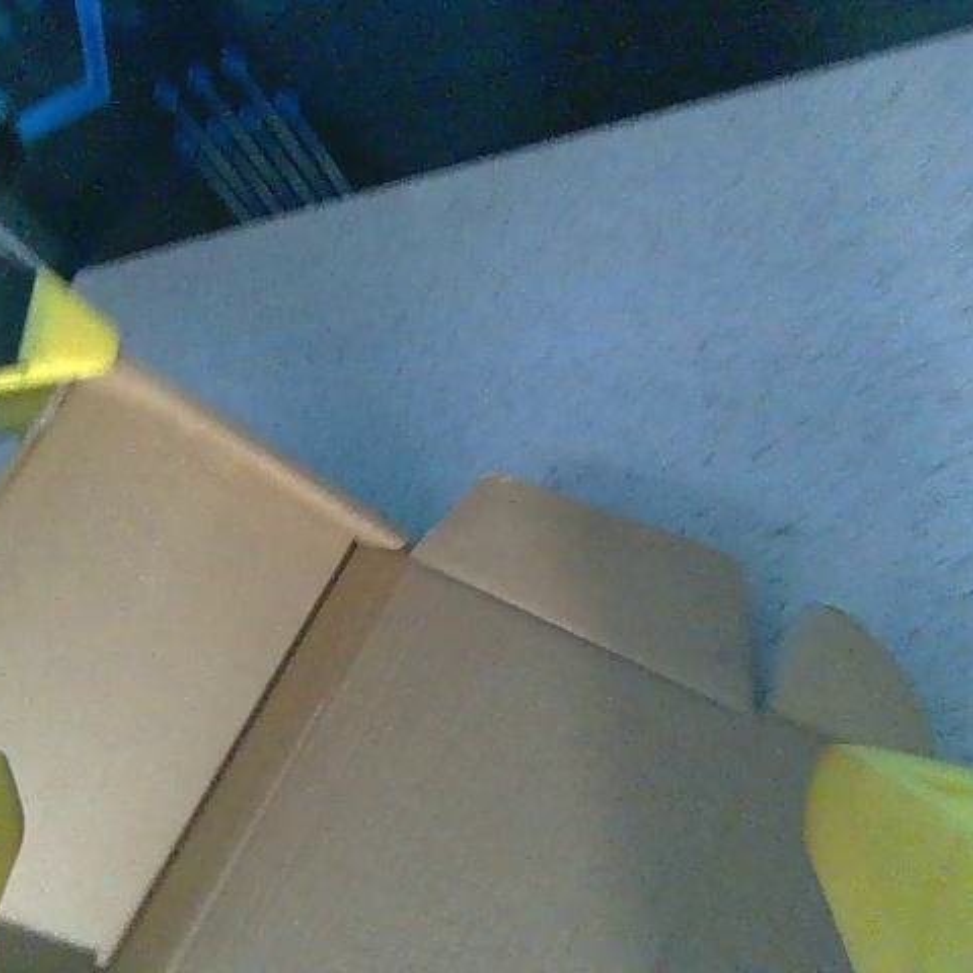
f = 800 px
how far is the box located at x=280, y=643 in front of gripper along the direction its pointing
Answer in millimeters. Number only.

245

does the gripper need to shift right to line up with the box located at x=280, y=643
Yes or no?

No.

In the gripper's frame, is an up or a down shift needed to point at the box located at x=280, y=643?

down

